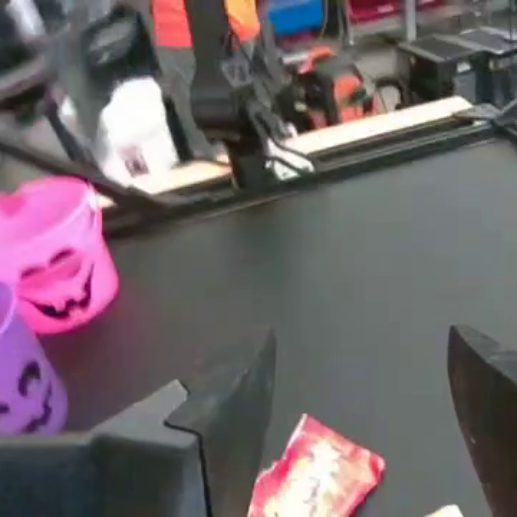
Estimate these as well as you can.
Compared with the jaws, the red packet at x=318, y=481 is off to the left.
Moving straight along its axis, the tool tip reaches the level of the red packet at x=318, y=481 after fourteen centimetres.
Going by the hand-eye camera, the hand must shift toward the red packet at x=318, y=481 down.
